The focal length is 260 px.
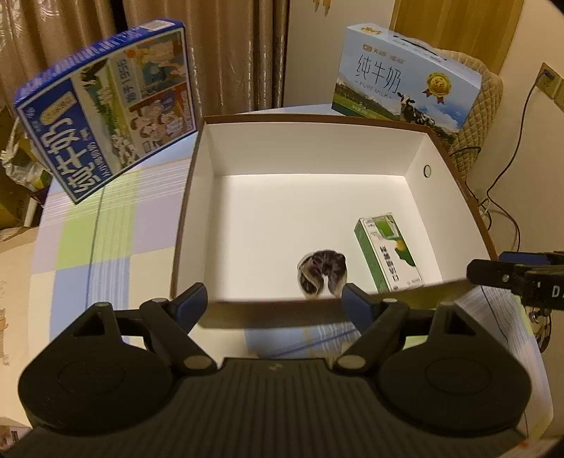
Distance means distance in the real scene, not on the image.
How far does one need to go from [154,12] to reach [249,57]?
1.798 feet

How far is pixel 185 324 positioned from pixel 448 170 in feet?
1.213

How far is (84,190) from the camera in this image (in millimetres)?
369

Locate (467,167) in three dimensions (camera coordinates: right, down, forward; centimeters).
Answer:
(71.2, -20.7, 76.5)

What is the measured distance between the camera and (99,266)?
12.50 inches

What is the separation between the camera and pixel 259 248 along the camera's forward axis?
0.350 metres

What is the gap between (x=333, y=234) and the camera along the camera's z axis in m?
0.367

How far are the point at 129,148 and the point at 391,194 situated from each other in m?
0.456

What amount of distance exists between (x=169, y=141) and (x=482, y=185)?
102.6cm

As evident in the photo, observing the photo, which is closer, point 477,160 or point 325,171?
point 325,171

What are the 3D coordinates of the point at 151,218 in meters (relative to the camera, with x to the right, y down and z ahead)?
(-0.188, -0.008, 0.369)

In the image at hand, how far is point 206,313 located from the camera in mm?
219

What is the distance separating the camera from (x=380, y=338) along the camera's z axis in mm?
72

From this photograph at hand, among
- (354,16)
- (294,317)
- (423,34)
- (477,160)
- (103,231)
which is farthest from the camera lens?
(477,160)

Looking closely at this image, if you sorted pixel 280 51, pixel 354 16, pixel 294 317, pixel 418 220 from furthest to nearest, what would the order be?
pixel 280 51 > pixel 354 16 > pixel 418 220 > pixel 294 317

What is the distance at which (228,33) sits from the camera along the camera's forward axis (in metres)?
1.046

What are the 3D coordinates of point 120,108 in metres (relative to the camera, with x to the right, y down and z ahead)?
(-0.241, -0.180, 0.328)

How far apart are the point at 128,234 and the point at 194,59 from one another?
3.718 ft

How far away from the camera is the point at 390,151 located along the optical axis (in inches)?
15.17

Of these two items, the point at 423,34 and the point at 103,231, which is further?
the point at 423,34

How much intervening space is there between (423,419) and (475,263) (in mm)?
166

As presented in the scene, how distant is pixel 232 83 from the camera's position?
50.74 inches

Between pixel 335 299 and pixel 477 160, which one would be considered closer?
pixel 335 299
